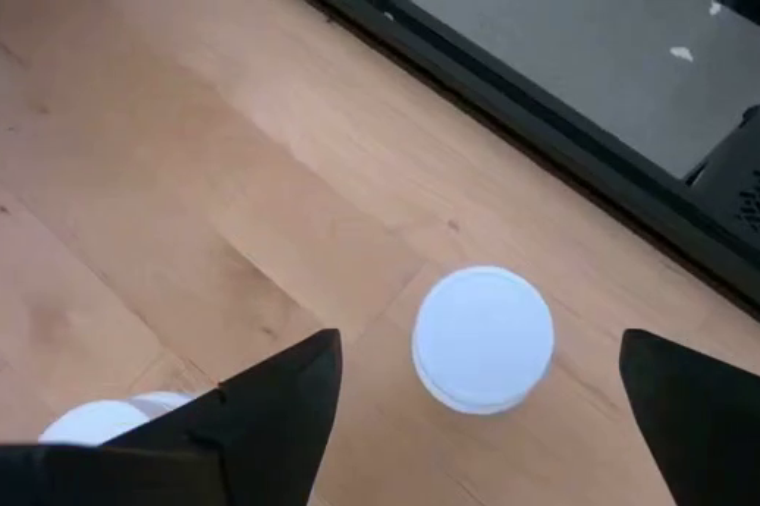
Jaw opening for the pill bottle at (484, 338)? (Unit: millimetres)
Probably around 35 mm.
Camera distance of the pill bottle at (484, 338)? (Unit: millimetres)
Around 120 mm.
